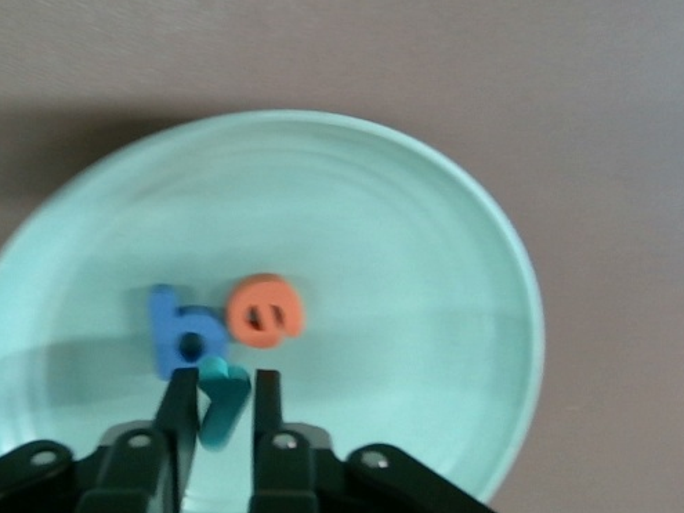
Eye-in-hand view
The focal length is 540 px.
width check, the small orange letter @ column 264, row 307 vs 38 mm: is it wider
No
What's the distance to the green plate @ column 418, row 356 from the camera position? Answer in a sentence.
From the viewpoint of this photo, the green plate @ column 418, row 356 is 204 mm away.
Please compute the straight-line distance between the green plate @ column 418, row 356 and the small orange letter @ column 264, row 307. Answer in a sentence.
The distance of the green plate @ column 418, row 356 from the small orange letter @ column 264, row 307 is about 66 mm.
